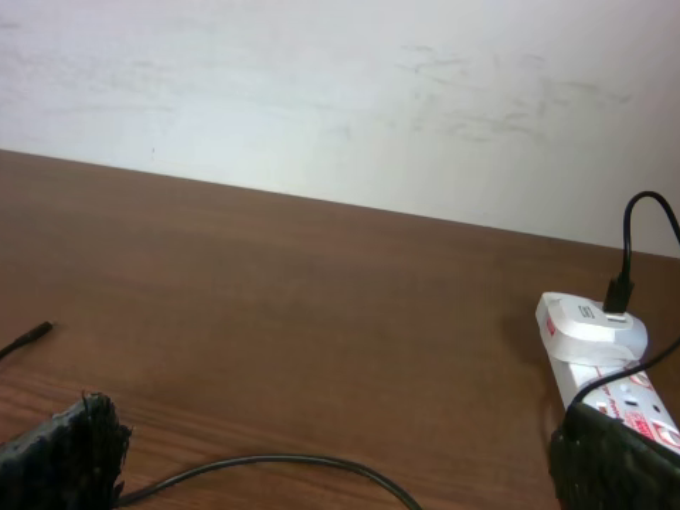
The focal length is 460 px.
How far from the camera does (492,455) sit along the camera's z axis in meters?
0.30

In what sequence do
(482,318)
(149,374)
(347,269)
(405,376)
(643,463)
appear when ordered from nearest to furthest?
(643,463)
(149,374)
(405,376)
(482,318)
(347,269)

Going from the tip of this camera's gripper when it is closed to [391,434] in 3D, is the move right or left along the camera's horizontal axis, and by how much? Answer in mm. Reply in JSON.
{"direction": "right", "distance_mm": 34}

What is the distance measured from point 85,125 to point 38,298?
348mm

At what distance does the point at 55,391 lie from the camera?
0.31 metres

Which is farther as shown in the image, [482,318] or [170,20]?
[170,20]

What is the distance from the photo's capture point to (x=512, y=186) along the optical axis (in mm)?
592

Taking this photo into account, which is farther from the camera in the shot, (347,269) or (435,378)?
(347,269)

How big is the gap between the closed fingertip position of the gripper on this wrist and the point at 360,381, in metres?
0.26

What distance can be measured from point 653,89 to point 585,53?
9.0 cm

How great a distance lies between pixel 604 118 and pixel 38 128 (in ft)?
2.48

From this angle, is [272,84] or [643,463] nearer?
[643,463]

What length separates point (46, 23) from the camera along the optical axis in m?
0.58

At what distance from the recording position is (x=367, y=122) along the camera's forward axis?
1.908 ft

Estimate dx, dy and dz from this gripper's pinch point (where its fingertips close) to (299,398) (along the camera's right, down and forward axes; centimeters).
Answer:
(-2.9, 6.7, 23.1)

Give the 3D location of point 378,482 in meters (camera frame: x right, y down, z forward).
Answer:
(0.024, 0.136, 0.275)

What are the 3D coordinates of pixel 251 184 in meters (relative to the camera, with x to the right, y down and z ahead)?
(-0.124, -0.099, 0.648)

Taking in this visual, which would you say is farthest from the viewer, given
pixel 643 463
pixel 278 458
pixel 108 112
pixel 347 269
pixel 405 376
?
pixel 108 112

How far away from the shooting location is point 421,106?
1.843 ft

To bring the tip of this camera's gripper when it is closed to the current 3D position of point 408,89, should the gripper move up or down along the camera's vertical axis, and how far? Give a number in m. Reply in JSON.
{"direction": "up", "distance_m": 0.234}

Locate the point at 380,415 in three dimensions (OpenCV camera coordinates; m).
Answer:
(0.028, 0.112, 0.321)

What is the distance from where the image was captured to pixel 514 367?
0.38m

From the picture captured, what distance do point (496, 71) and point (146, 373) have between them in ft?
1.58

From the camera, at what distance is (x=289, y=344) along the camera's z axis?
375mm

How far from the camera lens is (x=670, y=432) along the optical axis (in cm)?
30.1

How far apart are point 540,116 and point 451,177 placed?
12.6 cm

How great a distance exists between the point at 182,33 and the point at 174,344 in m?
0.41
